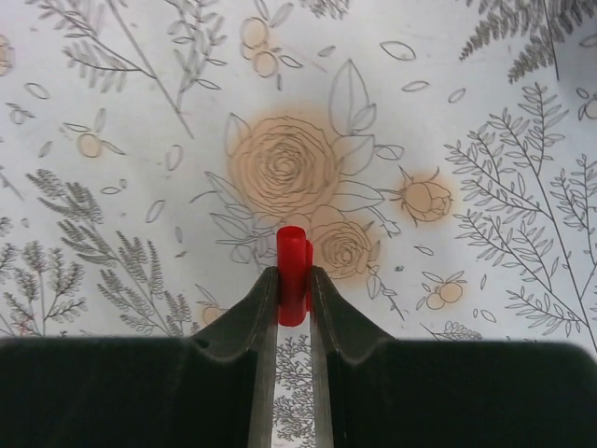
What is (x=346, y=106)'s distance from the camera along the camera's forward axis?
132mm

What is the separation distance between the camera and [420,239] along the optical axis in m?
0.150

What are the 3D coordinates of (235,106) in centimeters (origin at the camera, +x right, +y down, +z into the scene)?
(-2.3, -4.4, 13.4)

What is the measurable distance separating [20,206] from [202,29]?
0.108m

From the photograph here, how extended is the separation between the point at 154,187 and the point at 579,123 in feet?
0.530

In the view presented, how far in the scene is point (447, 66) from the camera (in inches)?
4.94

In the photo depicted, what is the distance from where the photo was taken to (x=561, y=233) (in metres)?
0.146

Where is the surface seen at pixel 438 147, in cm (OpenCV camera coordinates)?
(5.2, -3.0, 13.6)

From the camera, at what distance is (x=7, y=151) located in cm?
14.5

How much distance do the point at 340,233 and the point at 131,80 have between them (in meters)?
0.098

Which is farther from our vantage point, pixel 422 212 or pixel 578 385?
pixel 422 212

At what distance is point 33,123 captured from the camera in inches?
5.51

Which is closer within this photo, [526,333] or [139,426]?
[139,426]

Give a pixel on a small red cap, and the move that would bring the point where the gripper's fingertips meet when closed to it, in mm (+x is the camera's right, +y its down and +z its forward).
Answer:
(292, 247), offset (-1, -12, -16)

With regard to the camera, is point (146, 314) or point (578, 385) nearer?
point (578, 385)

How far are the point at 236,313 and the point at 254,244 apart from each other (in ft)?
0.200

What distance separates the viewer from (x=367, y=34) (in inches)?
4.84

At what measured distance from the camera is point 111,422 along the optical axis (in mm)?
30
